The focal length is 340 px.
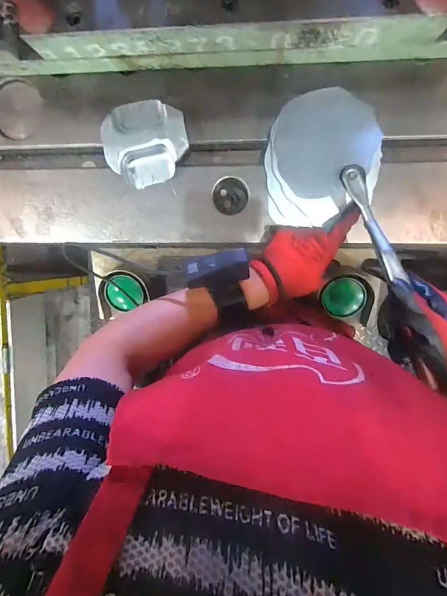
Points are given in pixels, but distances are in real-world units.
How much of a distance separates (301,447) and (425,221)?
1.333 feet

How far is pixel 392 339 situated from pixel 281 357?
196 millimetres

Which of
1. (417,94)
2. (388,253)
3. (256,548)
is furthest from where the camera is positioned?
(417,94)

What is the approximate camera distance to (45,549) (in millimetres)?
171

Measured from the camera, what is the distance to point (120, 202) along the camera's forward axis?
50.1 centimetres

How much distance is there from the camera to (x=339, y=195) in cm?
44.2

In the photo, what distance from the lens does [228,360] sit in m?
0.249

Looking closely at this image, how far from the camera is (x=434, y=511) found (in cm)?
19.8

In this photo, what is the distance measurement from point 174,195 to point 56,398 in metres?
0.326

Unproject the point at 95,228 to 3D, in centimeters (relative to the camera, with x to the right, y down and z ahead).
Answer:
(-19.5, -10.6, 50.8)

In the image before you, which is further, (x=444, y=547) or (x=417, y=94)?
(x=417, y=94)

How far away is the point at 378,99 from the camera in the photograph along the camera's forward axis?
463 mm

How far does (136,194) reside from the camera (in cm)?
49.7

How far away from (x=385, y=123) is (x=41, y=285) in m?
0.977

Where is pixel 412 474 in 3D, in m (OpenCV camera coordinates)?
(0.116, 0.109, 0.210)

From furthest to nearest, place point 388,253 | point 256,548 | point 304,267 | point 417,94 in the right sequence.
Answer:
point 417,94 > point 304,267 > point 388,253 > point 256,548

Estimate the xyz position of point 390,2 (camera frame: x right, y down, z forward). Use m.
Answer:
(0.181, -0.321, 0.367)

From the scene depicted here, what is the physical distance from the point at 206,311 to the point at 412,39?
1.339ft

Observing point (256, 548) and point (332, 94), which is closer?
point (256, 548)

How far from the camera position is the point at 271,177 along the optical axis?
18.29 inches

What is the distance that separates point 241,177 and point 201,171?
5.9 cm

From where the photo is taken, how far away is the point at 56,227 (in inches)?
20.17

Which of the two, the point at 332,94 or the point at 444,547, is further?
the point at 332,94
